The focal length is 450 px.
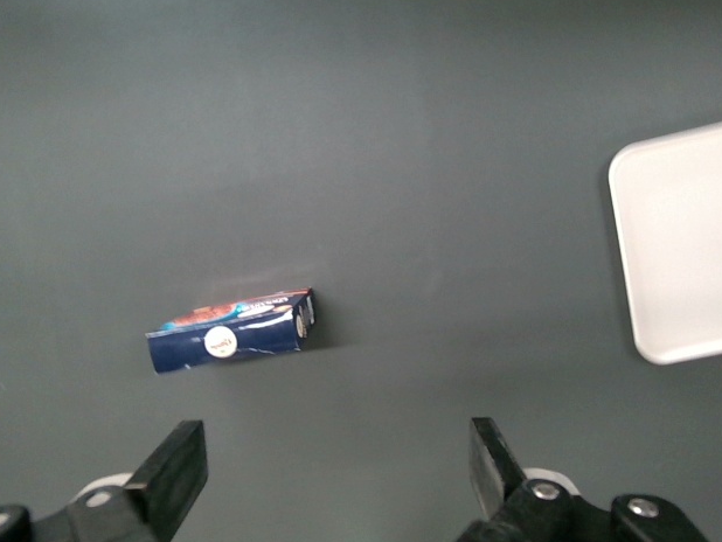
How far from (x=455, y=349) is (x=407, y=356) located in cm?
5.7

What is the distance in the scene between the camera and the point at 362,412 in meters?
0.551

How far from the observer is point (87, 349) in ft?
1.769

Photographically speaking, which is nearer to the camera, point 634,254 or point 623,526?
point 623,526

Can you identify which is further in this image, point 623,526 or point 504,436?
point 504,436

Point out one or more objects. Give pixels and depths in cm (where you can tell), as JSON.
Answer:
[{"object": "cookie box", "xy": [233, 332]}, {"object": "tray", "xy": [679, 244], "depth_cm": 50.7}]

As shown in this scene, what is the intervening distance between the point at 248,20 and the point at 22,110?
0.274m

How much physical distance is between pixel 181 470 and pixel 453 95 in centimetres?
46.6

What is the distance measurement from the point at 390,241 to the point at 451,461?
281mm

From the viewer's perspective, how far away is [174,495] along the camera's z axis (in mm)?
126

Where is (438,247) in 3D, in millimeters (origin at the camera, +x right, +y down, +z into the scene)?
(89, -27, 517)

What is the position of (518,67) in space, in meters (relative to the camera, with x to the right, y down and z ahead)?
(0.170, -0.221, 0.488)

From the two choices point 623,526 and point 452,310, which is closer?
point 623,526

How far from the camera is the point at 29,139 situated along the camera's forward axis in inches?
20.22

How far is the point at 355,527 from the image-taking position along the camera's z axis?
1.859ft

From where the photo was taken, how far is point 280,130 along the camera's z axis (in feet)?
1.651

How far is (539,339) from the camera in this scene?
1.720ft

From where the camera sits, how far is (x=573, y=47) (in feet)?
1.587
